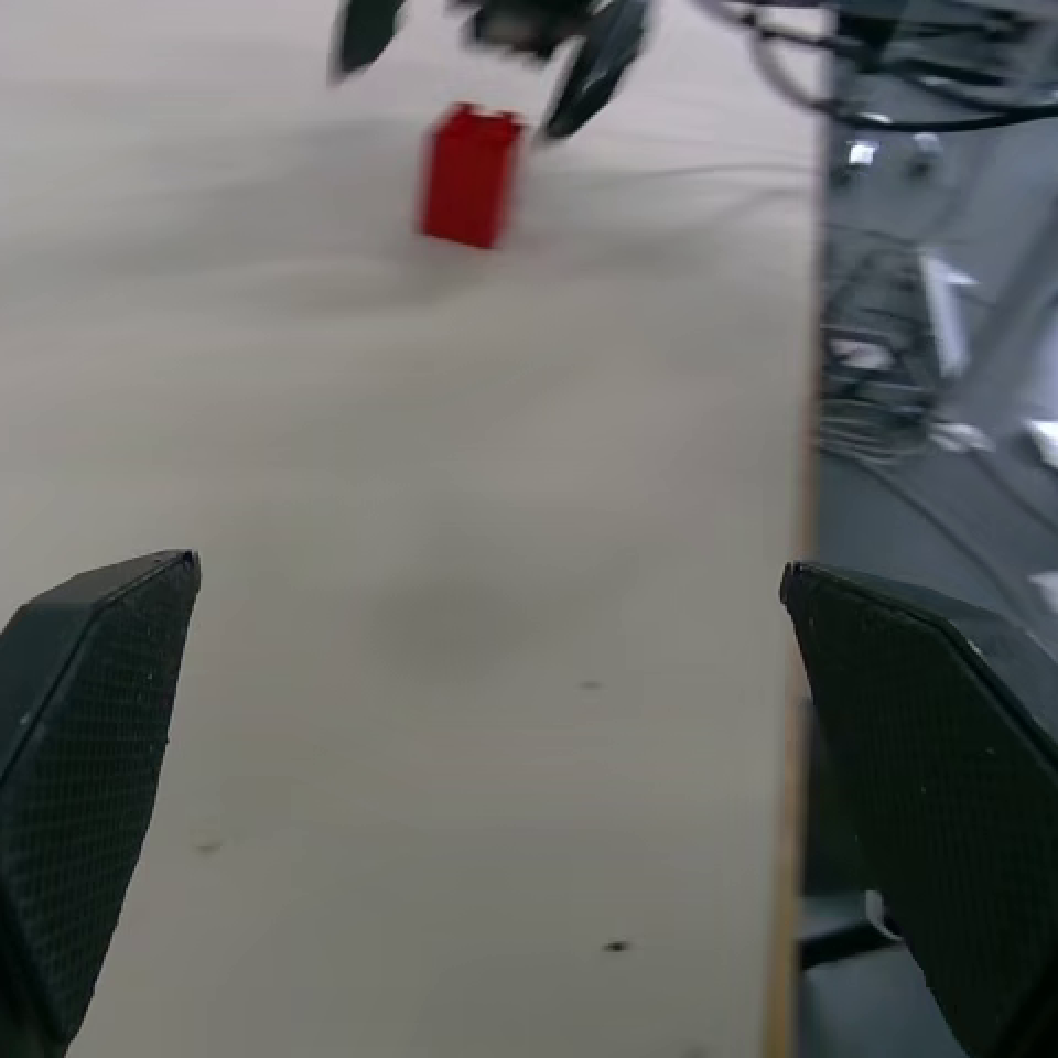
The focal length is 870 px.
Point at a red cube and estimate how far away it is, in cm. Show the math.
Position in the image: (472, 153)
Endpoints: (457, 241), (481, 113)
Apparent size = √((481 − 457)² + (241 − 113)²) = 130 px
Real size ≈ 4.4 cm
Depth = focal length × real size ÷ apparent size = 870 × 4.4 ÷ 130 = 29.4 cm
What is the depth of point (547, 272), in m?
0.32
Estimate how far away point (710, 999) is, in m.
0.16
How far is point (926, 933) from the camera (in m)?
0.07
